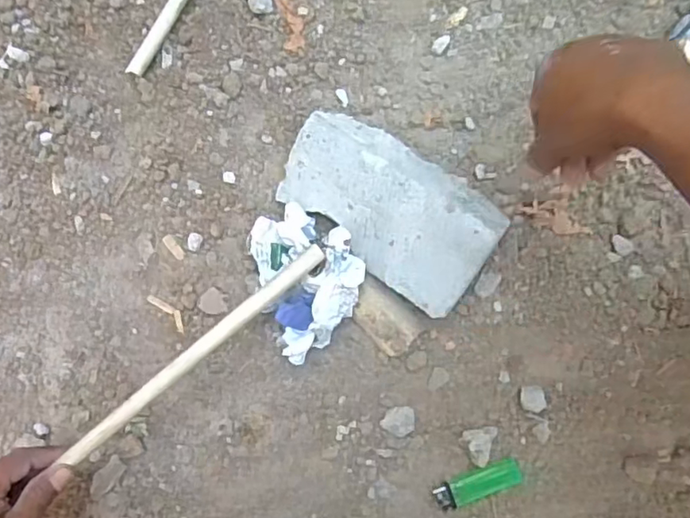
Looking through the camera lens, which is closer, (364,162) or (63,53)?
(364,162)

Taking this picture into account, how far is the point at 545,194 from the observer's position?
0.575 metres

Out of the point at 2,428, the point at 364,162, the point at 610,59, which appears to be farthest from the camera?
the point at 2,428

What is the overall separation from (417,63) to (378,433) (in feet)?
1.183

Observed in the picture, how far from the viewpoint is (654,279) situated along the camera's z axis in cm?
57.4

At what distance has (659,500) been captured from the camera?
55.0cm

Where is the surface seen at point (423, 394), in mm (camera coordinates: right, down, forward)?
(73, 127, 555)

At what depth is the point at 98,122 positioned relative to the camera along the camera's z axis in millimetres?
595

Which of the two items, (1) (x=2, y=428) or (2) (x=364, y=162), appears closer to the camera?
(2) (x=364, y=162)

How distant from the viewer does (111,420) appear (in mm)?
484

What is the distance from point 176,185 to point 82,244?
113 millimetres

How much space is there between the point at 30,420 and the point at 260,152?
1.168ft

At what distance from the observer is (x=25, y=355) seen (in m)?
0.572

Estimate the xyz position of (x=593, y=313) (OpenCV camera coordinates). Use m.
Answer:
(0.231, 0.051, 0.567)

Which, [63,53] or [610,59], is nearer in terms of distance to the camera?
[610,59]

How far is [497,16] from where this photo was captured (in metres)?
0.594

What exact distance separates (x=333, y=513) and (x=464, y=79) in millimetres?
433

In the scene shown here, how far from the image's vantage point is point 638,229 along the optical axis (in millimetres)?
569

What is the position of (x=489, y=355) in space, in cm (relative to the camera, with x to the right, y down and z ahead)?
(13.4, 9.1, 56.1)

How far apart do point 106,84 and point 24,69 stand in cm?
8.7

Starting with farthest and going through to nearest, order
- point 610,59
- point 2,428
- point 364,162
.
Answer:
1. point 2,428
2. point 364,162
3. point 610,59

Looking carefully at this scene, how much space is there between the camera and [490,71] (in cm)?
59.0

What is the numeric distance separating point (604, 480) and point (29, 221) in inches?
23.93
